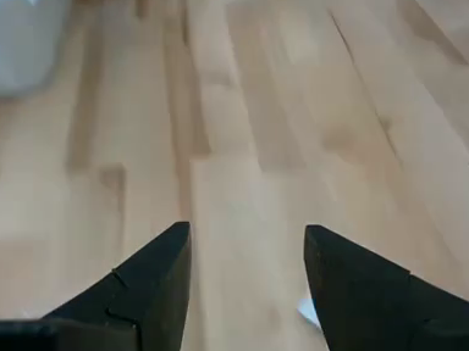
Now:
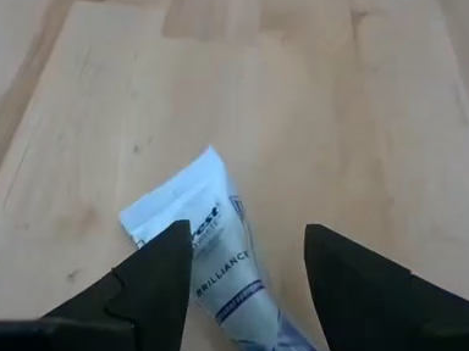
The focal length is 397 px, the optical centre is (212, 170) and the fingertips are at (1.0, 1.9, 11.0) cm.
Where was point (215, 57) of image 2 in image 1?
[303, 181]
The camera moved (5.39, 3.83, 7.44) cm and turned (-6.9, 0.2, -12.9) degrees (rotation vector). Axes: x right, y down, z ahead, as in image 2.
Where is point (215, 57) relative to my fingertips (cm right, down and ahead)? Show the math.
Same point in image 1: (303, 181)
Lens distortion: small
Without the rotation = (303, 181) rotated by (6.9, -0.2, 12.9) degrees = (302, 153)
Parallax in y = 153 - 57 = 96 px
Pixels from centre = 153 - 170 = -17 px
Depth = (focal length * move down - pixels from centre * move ahead) / parallax = (397 * 3.83 - (-17) * 7.44) / 96 = (1520.51 - (-126.48)) / 96 = 1646.99 / 96 = 17.2 cm
Right of the camera = (x - centre x) * depth / focal length = (215 - 212) * 17.2 / 397 = 0.1 cm
Down from the camera = (y - centre y) * depth / focal length = (57 - 170) * 17.2 / 397 = -4.9 cm
Offset = (right, down, depth) - fingertips = (0.1, -4.9, 17.2) - (1.0, 1.9, 11.0) = (-0.9, -6.8, 6.2) cm
Between the fingers? no
